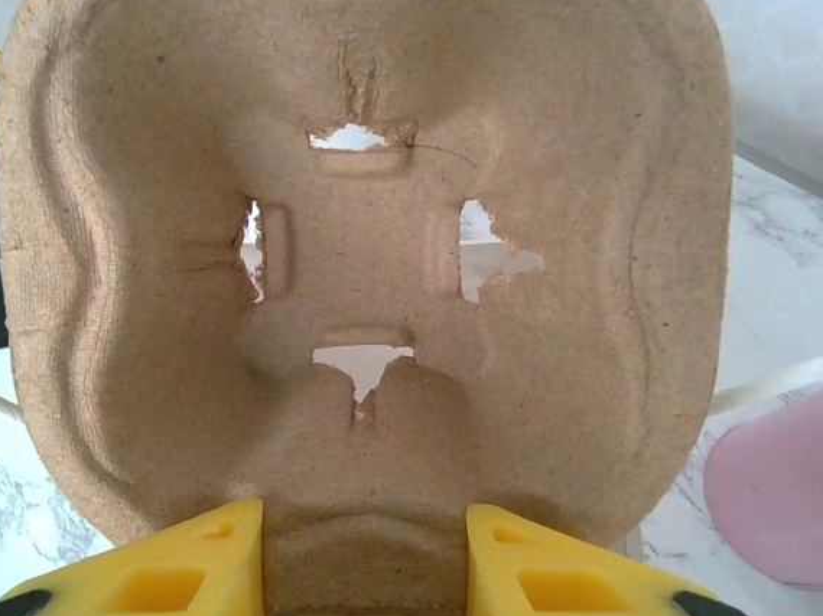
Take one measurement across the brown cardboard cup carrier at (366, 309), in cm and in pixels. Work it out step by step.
Actual size ≈ 10.1 cm
Edge pixels: (7, 309), (721, 309)
Apparent size = 721 - 7 = 714 px
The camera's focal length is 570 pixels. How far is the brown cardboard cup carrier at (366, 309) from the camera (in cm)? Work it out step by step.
Distance from the camera = focal length * actual size / apparent size = 570 * 10.1 / 714 = 8.1 cm
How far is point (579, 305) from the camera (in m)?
0.091
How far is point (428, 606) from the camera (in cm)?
8.3
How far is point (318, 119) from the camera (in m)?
0.101
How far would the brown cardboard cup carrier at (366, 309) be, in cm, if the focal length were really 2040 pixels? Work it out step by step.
Distance from the camera = focal length * actual size / apparent size = 2040 * 10.1 / 714 = 28.9 cm
